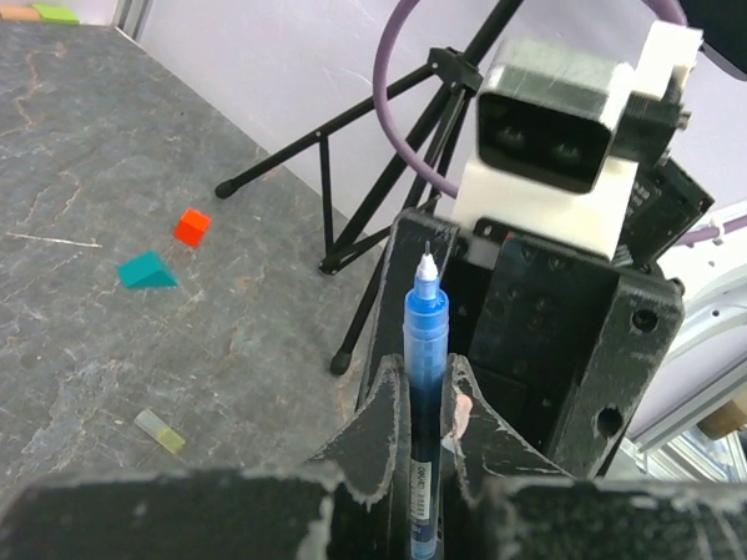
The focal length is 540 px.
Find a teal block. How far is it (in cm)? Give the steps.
Position in the image: (142, 273)
Opposite edges: (119, 271), (169, 269)
Apparent span = sqrt((169 - 119)^2 + (271 - 269)^2) = 50 px
Actual span ≈ 4.4 cm
Depth = focal length * actual span / apparent span = 540 * 4.4 / 50 = 47.5 cm
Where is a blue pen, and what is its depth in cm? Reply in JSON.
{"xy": [425, 323], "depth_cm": 11.7}
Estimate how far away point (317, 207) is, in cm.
76.5
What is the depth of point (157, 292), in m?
0.494
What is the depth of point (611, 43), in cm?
64.4
